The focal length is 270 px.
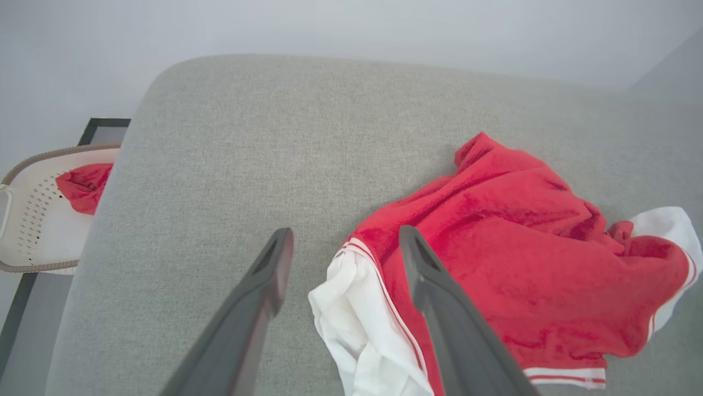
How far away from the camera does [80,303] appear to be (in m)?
0.230

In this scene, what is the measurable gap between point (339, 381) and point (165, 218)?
0.219m

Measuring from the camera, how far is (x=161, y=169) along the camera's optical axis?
11.23 inches

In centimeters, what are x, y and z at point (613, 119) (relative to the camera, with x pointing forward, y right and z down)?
(36.2, 37.5, -10.1)

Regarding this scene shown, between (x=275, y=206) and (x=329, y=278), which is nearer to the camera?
(x=329, y=278)

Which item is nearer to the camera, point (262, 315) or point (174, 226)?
point (262, 315)

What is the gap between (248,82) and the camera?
34.8 cm

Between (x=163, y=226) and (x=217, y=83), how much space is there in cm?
19.8

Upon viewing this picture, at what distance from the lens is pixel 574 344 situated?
0.737 ft

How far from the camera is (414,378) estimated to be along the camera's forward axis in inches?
6.66

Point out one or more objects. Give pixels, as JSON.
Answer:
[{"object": "pale perforated basket", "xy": [46, 236]}]

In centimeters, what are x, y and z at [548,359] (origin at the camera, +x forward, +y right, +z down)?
(22.4, 17.4, 14.8)

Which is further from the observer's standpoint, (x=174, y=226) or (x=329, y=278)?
(x=174, y=226)

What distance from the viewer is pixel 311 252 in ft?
0.804

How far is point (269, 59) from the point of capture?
0.379 metres

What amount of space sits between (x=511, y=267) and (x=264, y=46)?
53.3 centimetres

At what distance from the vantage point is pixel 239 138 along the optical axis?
303mm

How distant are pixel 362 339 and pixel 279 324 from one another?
7.3cm
